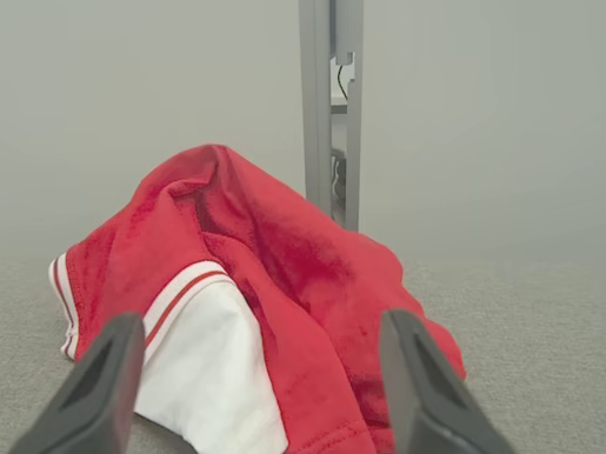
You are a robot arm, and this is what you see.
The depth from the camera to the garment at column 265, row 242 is 34.8cm.
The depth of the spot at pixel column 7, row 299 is 42.8cm.
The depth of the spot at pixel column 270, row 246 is 34.3cm.
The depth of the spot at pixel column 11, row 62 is 79.6cm.
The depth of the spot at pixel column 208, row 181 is 38.0cm.
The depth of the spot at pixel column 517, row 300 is 41.4cm.
